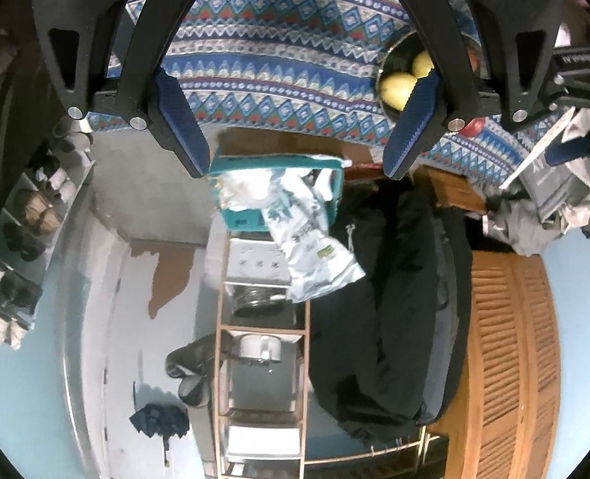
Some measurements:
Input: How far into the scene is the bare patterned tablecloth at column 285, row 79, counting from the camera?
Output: ~37.6 cm
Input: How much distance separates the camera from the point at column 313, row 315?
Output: ~80.2 cm
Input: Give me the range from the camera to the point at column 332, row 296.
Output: ~71.9 cm
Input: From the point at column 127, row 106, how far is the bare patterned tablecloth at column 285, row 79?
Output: ~40.1 cm
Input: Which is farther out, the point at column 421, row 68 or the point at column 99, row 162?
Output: the point at column 99, row 162
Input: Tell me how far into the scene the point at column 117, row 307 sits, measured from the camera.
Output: ~139.8 cm
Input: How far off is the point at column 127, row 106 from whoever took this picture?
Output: ~5.8 cm
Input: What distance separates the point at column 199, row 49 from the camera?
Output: ~31.7 cm
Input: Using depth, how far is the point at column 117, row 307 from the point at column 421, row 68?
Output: ~199.2 cm
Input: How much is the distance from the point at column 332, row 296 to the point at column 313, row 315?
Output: ~12.7 cm
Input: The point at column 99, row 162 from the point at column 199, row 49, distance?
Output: ~106.4 cm
